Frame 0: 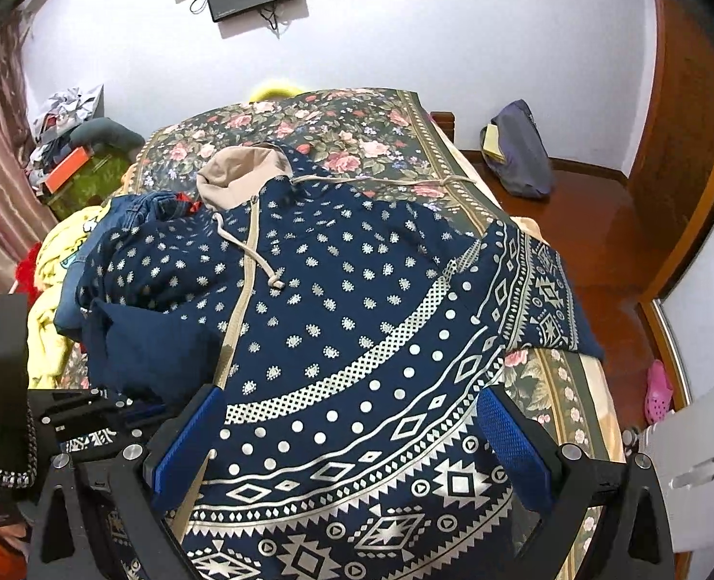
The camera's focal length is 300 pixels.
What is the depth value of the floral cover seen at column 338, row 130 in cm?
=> The floral cover seen at column 338, row 130 appears at a camera distance of 50.9 cm.
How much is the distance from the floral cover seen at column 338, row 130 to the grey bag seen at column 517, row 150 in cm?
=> The floral cover seen at column 338, row 130 and the grey bag seen at column 517, row 150 sit about 101.5 cm from each other.
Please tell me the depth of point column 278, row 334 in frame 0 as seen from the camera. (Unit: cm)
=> Point column 278, row 334 in frame 0 has a depth from the camera of 23.4 cm.
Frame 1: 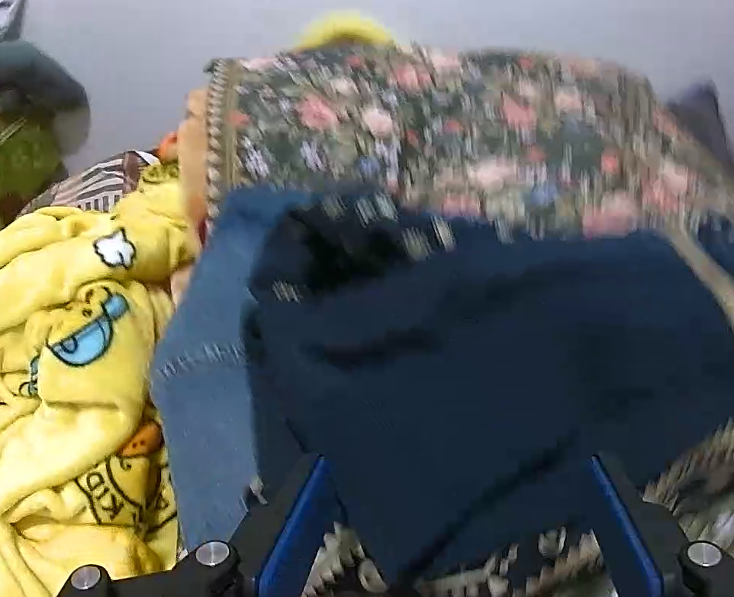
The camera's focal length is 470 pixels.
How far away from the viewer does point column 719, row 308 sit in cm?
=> The estimated depth of point column 719, row 308 from the camera is 16.7 cm.
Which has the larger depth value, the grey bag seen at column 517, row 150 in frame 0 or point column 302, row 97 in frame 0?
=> As for the grey bag seen at column 517, row 150 in frame 0 and point column 302, row 97 in frame 0, the farther away is the grey bag seen at column 517, row 150 in frame 0.
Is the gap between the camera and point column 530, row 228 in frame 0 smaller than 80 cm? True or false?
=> true
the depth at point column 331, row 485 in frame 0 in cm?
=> Looking through the camera, point column 331, row 485 in frame 0 is about 16.2 cm away.
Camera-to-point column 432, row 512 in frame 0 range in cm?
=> Along the camera's viewing axis, point column 432, row 512 in frame 0 is 13.7 cm out.
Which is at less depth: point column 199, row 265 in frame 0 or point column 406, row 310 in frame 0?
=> Comparing how far point column 199, row 265 in frame 0 and point column 406, row 310 in frame 0 are from the camera, the nearer is point column 406, row 310 in frame 0.
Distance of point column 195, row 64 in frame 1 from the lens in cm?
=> The photo places point column 195, row 64 in frame 1 at a depth of 122.5 cm.
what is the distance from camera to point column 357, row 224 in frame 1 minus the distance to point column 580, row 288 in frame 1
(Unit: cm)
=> Depth-wise, point column 357, row 224 in frame 1 exceeds point column 580, row 288 in frame 1 by 3.0 cm.
